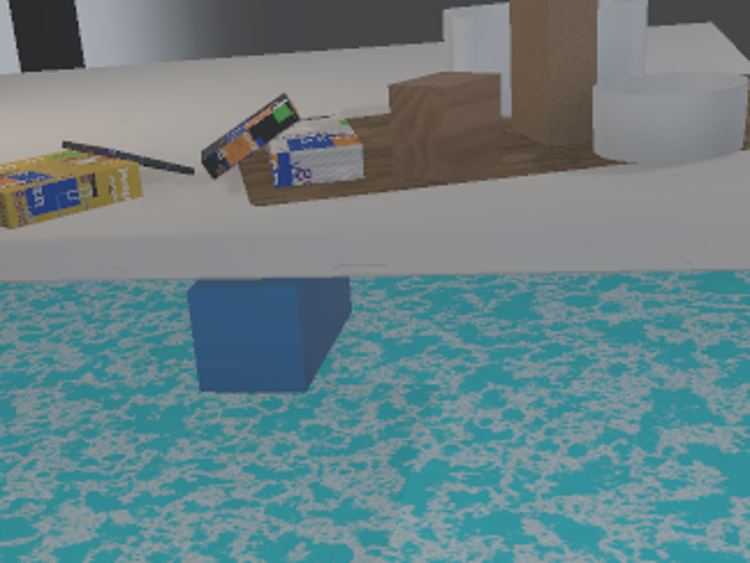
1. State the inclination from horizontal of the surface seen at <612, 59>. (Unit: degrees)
90°.
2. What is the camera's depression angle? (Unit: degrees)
17°.
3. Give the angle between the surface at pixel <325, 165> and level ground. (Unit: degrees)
90°.
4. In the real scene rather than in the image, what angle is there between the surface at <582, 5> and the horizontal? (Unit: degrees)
90°.
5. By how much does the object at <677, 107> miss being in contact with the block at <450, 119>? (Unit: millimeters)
65 mm.
